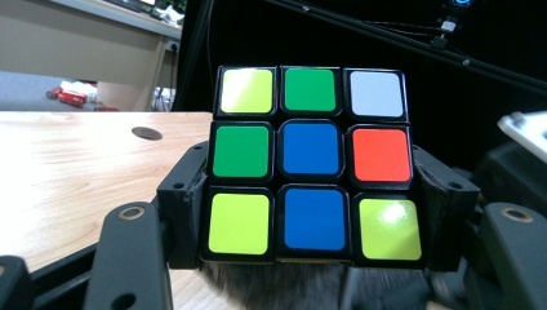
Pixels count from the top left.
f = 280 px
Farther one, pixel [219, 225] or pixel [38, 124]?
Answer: Pixel [38, 124] is further away.
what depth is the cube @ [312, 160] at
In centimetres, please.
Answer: It's 8.5 cm away.
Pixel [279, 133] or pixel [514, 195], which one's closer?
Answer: Pixel [279, 133] is closest.
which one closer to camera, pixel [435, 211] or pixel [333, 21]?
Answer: Pixel [435, 211] is closer to the camera.
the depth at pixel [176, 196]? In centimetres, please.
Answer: It's about 7.4 cm away.
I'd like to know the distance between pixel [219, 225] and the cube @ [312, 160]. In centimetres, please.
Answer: Estimated: 3.3 cm.
